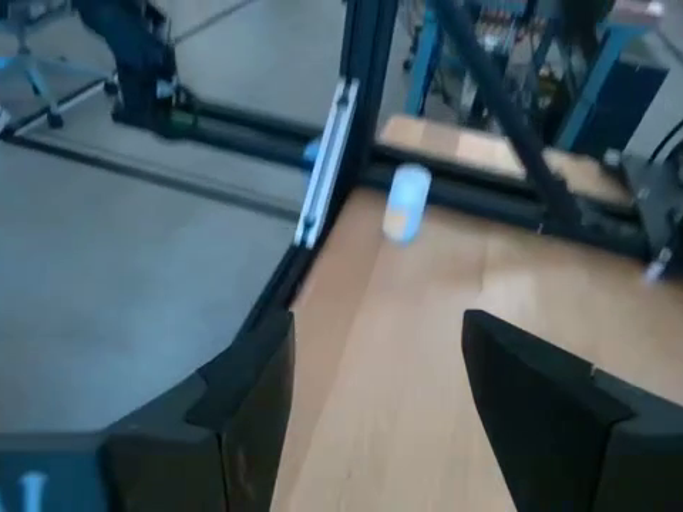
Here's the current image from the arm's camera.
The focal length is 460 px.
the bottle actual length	3 inches.
